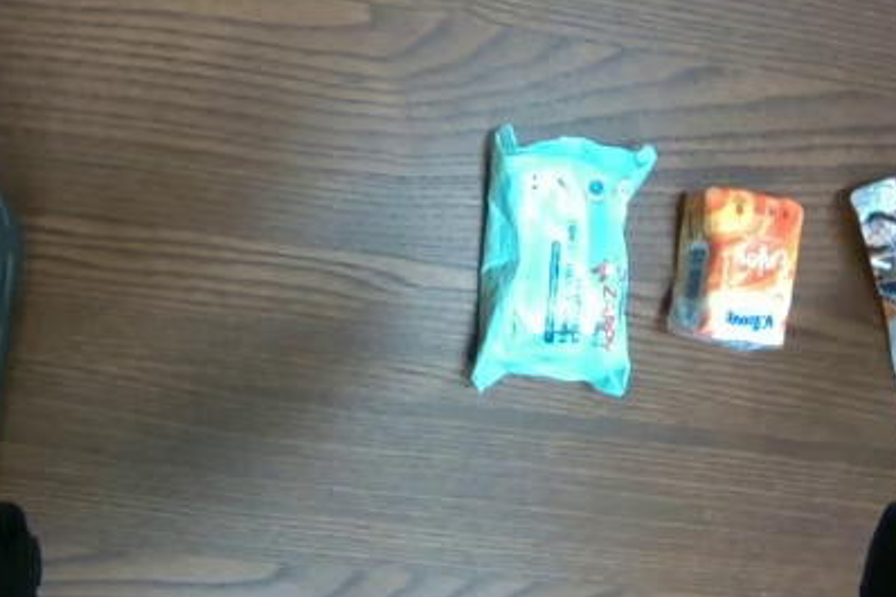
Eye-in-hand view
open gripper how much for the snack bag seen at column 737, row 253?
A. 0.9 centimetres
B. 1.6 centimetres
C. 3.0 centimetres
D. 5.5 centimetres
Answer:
D
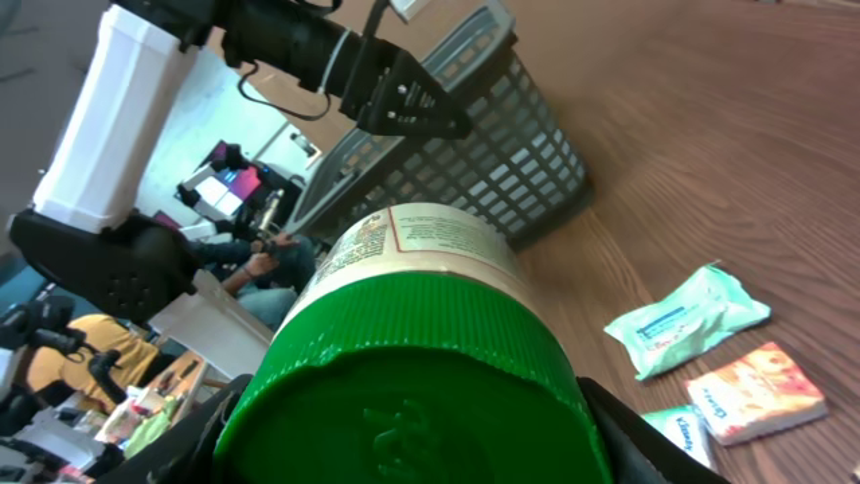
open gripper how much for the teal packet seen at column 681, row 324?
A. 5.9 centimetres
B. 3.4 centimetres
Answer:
A
